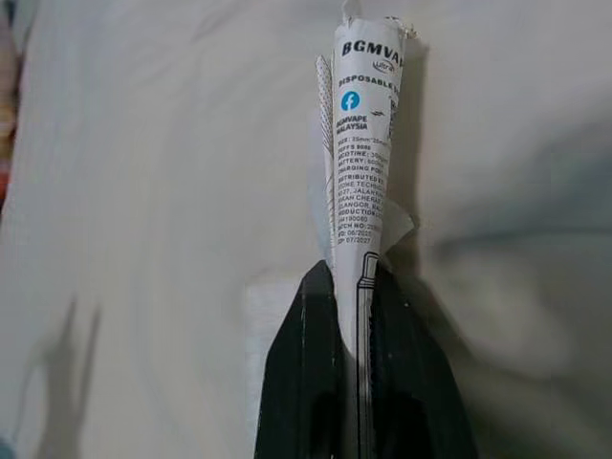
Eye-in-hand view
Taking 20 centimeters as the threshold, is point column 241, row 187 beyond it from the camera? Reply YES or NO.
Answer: NO.
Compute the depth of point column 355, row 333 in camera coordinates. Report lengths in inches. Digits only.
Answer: 2.9
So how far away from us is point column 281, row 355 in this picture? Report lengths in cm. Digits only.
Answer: 7.2
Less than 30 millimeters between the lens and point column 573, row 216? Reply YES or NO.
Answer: NO.
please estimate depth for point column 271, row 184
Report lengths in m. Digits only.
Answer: 0.124
